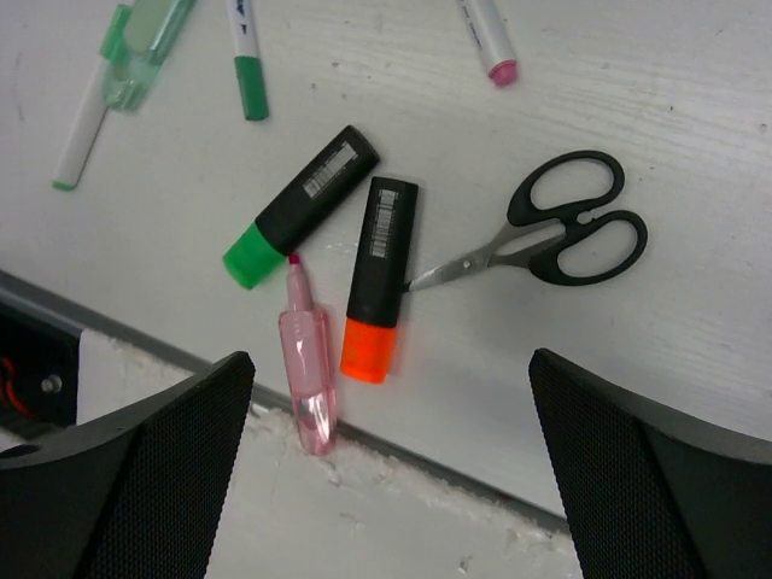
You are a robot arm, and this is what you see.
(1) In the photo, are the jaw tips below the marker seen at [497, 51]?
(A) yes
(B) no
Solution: A
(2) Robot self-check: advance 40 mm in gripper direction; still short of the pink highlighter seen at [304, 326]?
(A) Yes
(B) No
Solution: A
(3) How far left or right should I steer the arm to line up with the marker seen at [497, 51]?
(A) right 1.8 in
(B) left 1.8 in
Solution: A
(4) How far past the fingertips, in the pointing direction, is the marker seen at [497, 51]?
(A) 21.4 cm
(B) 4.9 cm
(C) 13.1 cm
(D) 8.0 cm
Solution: C
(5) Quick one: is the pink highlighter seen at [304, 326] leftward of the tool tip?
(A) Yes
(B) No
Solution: A
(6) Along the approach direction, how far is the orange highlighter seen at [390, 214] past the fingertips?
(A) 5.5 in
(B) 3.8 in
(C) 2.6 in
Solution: B
